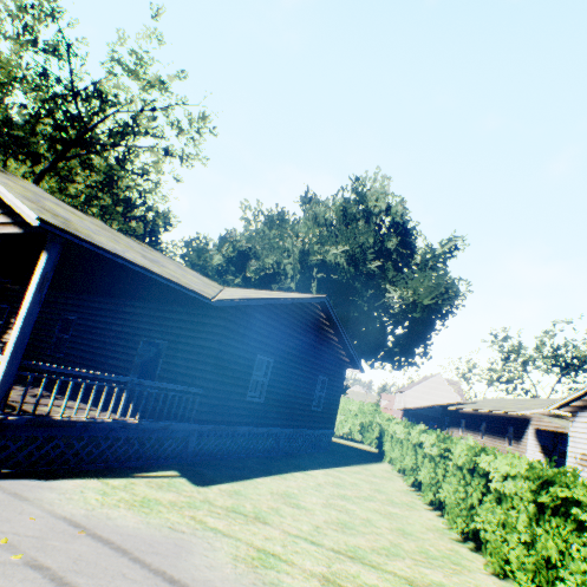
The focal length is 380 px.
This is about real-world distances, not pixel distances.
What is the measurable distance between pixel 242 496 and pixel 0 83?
27058 millimetres

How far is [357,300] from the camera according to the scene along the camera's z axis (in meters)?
34.8

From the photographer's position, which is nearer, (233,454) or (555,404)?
(233,454)

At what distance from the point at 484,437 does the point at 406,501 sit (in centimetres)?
2394

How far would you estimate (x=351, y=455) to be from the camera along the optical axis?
19.1m

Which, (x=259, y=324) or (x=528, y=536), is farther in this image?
(x=259, y=324)

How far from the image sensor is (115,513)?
248 inches

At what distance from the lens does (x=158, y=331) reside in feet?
42.0

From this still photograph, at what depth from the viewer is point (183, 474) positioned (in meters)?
9.44

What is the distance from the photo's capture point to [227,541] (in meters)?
5.97

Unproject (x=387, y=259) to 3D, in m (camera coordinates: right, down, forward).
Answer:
(11.07, -3.77, 43.33)

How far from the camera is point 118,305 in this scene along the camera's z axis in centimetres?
1425

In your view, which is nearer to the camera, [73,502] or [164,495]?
[73,502]

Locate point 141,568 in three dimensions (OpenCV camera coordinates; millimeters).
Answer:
(-1930, 3531, 4729)

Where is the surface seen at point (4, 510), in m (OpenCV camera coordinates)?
(-4.23, 3.22, 5.69)

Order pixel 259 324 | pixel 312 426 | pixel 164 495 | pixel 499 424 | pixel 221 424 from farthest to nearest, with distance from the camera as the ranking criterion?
pixel 499 424 > pixel 312 426 > pixel 259 324 > pixel 221 424 > pixel 164 495

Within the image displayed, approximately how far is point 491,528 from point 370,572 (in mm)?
2735

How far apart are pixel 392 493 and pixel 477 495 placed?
493cm

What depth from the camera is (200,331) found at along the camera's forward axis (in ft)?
39.1

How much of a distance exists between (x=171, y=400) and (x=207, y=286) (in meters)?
4.07

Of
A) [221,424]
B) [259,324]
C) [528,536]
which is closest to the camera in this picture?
[528,536]

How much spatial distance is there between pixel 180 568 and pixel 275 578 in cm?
131

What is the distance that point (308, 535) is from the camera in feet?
22.5
